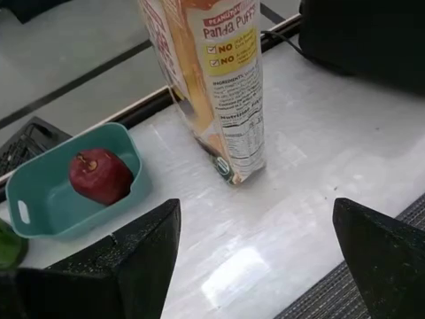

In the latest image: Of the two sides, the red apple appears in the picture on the left.
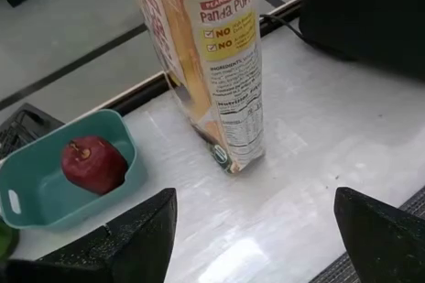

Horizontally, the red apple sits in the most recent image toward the left.
